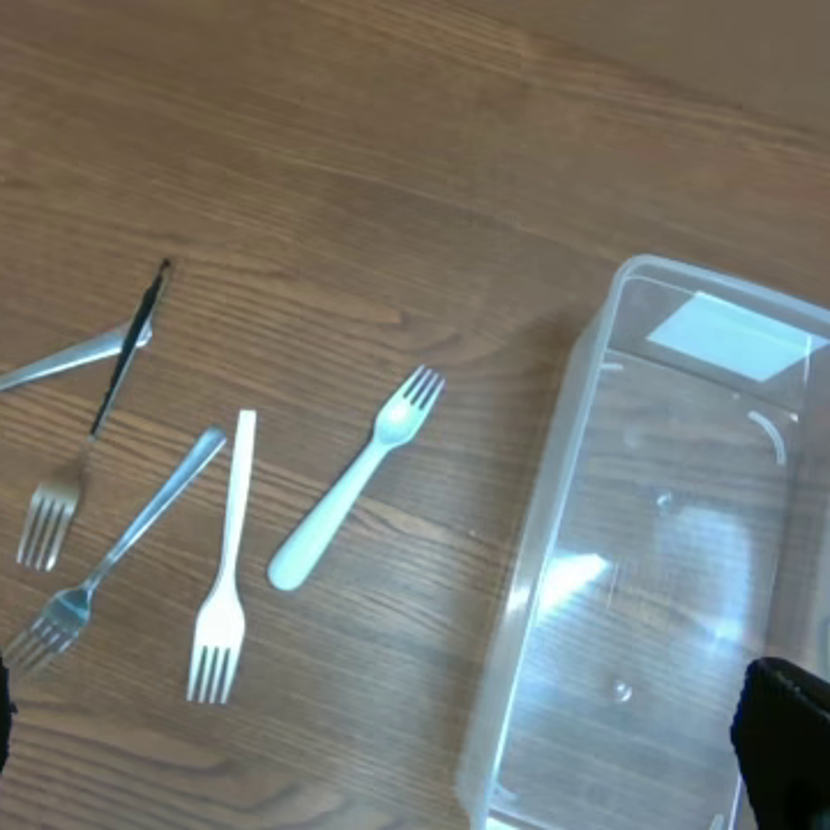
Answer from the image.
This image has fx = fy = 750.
Of the white plastic fork @ (222, 614) and the container @ (725, 526), the one closer to the gripper's fingertips is the white plastic fork.
